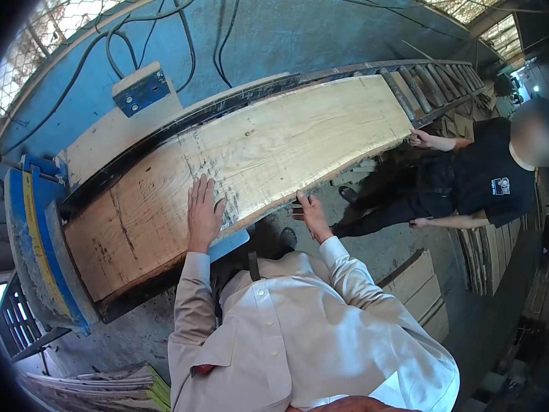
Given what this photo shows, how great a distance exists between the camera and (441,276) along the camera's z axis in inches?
69.83

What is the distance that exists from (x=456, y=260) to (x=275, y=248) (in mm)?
2150

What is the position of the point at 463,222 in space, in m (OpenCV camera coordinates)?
(0.798, 0.068, 0.620)

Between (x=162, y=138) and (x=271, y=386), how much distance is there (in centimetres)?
65.7

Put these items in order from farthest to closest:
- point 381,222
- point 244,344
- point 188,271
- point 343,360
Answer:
point 381,222 → point 188,271 → point 244,344 → point 343,360

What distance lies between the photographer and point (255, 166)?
59.7cm

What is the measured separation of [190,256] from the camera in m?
0.467

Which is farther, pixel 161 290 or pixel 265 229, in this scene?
pixel 265 229

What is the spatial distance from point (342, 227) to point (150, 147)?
51.97 inches

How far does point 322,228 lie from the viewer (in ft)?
1.779

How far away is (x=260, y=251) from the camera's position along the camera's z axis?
1.435 m

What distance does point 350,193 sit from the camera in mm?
1569

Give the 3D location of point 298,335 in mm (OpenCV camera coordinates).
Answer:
(32, 186, 261)

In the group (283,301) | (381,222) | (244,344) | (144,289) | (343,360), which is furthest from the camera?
(381,222)

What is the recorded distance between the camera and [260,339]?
0.885 ft

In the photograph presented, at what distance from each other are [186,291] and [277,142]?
479 mm

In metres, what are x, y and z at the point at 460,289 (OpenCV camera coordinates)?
(2.306, 1.054, 1.686)

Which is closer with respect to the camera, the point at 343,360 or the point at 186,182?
the point at 343,360

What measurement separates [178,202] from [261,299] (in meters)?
0.351

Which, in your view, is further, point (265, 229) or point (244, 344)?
point (265, 229)

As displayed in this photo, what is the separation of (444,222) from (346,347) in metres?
0.837

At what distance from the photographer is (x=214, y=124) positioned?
0.583 metres

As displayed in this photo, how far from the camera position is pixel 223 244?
0.596 metres
